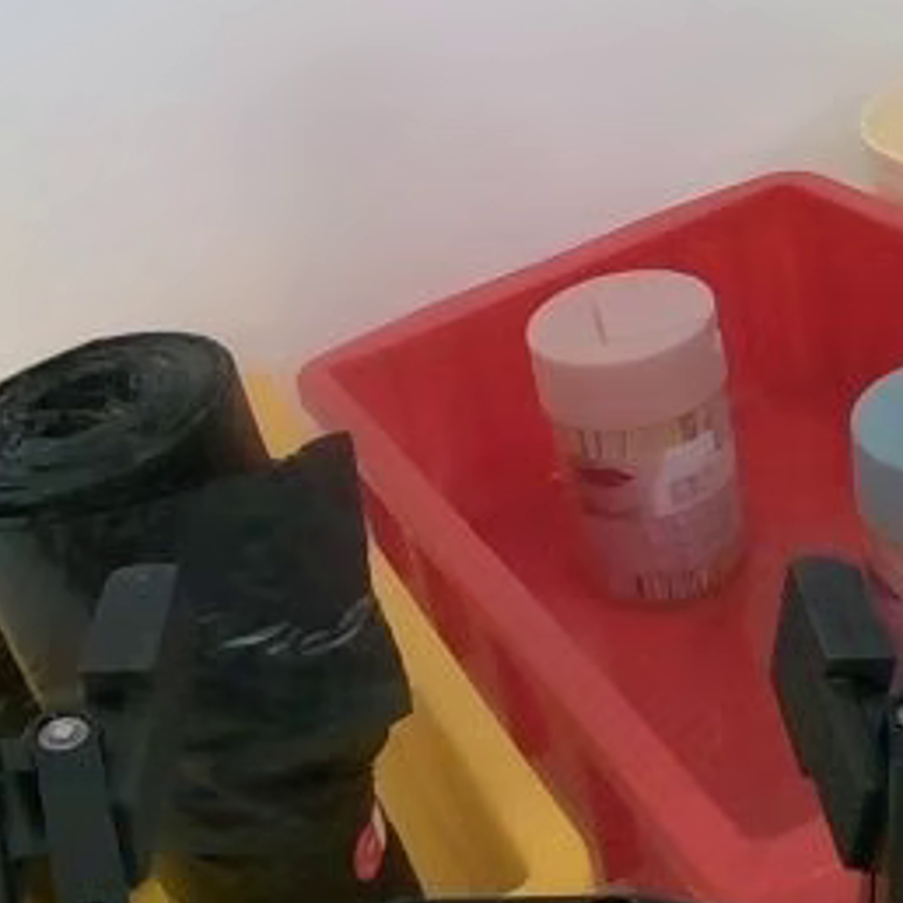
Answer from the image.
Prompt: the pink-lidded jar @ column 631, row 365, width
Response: 4.8 cm

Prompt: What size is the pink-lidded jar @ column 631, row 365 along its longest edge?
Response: 9.9 cm

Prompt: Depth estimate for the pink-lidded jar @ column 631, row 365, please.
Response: 37.2 cm

